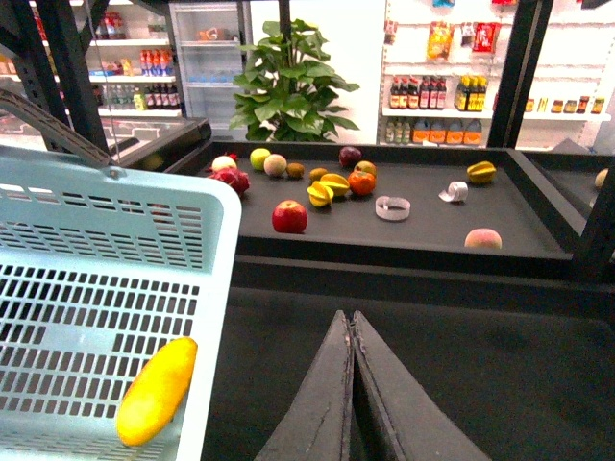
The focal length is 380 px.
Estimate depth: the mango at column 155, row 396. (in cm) 39.2 cm
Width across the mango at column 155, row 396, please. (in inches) 2.2 in
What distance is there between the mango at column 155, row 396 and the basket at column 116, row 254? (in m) 0.196 m
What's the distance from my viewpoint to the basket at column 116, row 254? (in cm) 49.4 cm
